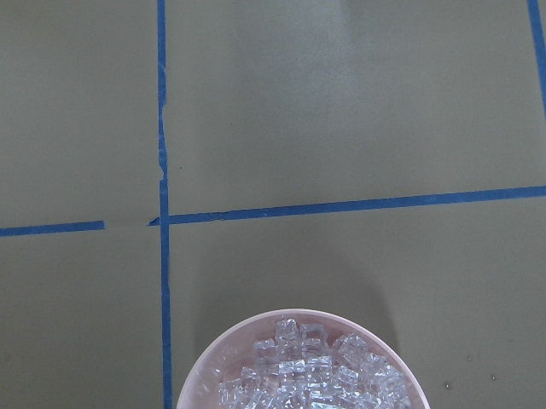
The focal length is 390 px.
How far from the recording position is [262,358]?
1.228ft

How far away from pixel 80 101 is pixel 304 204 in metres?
0.297

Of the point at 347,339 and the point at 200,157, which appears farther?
the point at 200,157

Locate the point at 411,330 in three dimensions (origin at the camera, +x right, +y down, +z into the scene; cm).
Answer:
(13.5, 12.5, 38.8)

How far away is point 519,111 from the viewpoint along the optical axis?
39.7 cm

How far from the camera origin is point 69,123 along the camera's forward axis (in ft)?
1.550

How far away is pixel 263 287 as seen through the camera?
415 millimetres

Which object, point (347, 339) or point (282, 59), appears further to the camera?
point (282, 59)

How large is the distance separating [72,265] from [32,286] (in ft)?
0.182

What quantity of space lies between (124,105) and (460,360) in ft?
1.486

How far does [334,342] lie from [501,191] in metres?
0.222

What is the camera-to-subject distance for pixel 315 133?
1.397 feet

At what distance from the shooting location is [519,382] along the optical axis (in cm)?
36.9

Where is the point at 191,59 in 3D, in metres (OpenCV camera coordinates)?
(-0.096, -0.168, 0.458)

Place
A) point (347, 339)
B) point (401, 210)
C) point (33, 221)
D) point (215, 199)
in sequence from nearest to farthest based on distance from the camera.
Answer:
point (347, 339) → point (401, 210) → point (215, 199) → point (33, 221)

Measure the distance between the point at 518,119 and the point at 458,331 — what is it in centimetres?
22.0

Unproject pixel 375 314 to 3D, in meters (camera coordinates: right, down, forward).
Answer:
(0.102, 0.112, 0.395)

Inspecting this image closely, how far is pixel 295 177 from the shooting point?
42.4 cm

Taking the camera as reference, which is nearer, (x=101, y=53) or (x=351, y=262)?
(x=351, y=262)

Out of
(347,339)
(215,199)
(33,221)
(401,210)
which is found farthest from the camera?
(33,221)

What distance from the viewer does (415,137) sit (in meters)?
0.410

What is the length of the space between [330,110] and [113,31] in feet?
0.928

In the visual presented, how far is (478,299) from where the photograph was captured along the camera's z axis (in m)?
0.383
